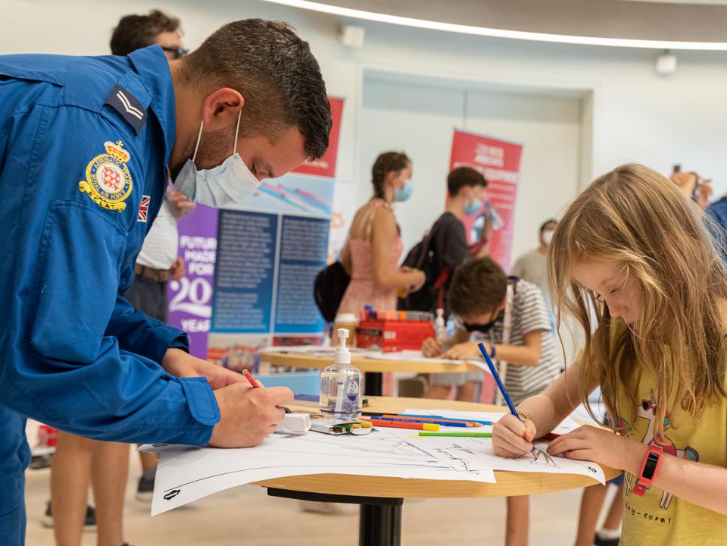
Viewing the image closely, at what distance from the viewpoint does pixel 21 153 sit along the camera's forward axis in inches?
32.9

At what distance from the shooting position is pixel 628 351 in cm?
129

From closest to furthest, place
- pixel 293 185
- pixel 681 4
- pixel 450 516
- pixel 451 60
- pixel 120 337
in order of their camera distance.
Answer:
pixel 120 337 → pixel 450 516 → pixel 681 4 → pixel 293 185 → pixel 451 60

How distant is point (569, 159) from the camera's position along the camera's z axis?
271 inches

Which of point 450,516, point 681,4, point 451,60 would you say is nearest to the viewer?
point 450,516

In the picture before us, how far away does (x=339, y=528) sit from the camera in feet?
9.85

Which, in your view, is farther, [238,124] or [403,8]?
[403,8]

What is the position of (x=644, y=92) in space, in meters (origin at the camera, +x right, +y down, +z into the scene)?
(2.65, -1.70, 6.58)

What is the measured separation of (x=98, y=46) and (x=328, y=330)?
2309mm

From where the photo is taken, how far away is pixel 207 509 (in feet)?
10.5

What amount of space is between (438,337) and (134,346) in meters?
2.14

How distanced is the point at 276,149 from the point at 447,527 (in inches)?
92.9

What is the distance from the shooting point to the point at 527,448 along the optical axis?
1082 mm

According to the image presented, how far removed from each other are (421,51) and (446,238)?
9.36ft

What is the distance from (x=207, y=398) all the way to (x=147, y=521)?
2.34m

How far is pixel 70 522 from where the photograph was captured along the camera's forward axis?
2.00 meters

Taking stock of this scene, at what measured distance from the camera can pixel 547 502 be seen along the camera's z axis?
3597 millimetres

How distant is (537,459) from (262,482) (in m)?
0.45

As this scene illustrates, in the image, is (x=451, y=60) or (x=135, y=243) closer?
(x=135, y=243)

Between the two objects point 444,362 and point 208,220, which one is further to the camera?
point 208,220

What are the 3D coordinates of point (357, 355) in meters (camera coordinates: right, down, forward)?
(-0.02, 0.31, 2.61)

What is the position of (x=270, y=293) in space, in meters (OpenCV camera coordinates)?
(-0.64, 0.14, 4.80)

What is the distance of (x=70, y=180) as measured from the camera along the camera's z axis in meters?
0.82
